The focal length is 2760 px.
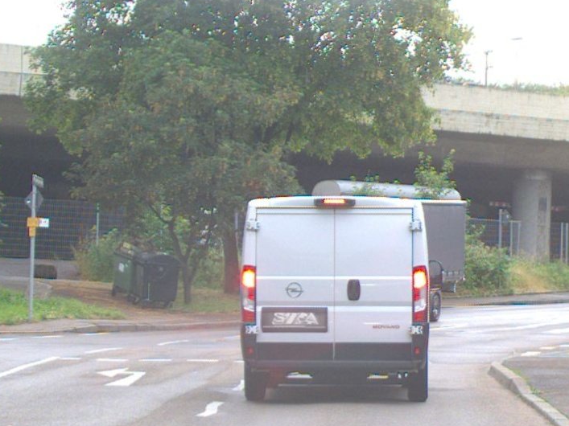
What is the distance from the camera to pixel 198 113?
70691mm

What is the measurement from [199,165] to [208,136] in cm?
93

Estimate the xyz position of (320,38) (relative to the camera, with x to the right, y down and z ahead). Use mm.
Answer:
(1005, -4811, 76715)

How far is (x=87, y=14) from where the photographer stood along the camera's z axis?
250 feet

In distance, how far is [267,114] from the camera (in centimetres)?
7116

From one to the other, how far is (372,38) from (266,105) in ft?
16.7

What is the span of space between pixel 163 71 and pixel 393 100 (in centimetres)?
740

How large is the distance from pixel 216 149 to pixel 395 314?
44.4 meters

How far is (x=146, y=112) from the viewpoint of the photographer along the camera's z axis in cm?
7195

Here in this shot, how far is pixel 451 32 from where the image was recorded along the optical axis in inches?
3062

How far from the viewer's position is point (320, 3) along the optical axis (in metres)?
75.1

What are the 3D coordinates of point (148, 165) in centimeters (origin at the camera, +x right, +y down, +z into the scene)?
(-350, -121, 7110)

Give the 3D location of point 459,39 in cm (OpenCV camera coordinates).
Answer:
(494, -487, 7801)

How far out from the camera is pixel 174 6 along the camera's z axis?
74837 mm

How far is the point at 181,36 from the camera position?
73982 millimetres

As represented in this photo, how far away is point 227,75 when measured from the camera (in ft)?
234

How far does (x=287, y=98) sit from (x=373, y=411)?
1750 inches
